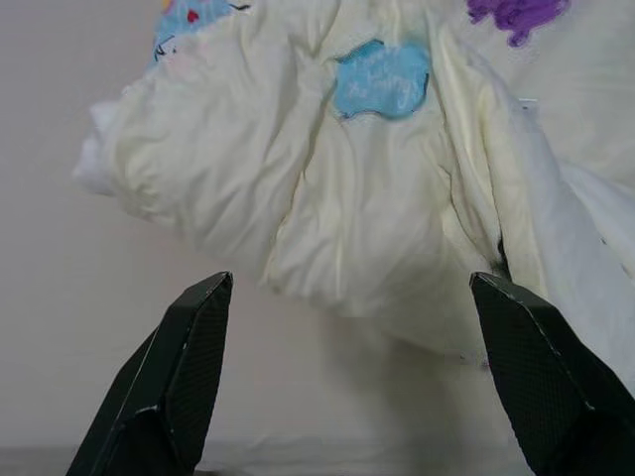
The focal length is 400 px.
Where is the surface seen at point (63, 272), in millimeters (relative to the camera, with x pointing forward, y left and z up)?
(388, 244, -39)

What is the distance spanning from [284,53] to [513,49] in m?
0.23

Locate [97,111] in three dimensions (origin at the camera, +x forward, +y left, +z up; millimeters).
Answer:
(277, 151, 83)

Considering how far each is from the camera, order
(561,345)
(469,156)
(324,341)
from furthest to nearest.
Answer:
(324,341), (469,156), (561,345)

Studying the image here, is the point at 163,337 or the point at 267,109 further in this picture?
the point at 267,109

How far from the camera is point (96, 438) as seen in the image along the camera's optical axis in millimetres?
62

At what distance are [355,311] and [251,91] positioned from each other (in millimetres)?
174

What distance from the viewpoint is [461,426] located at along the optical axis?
1.015 feet

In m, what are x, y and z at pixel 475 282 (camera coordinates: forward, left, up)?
(0.114, -0.045, -0.014)

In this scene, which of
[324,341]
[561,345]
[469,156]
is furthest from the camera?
[324,341]

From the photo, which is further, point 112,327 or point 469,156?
point 112,327

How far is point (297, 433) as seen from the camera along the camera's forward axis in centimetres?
31.9

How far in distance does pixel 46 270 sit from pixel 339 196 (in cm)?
30.8

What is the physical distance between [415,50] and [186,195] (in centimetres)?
19.6

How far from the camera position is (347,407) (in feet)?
1.05

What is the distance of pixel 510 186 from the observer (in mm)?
242

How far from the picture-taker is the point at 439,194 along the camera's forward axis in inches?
10.79

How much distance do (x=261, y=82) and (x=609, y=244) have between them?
248mm

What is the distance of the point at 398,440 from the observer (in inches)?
12.29

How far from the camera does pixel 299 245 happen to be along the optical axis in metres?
0.28

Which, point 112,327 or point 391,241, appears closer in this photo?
point 391,241

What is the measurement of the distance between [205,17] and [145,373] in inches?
18.46

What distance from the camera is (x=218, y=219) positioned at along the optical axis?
28.3 cm
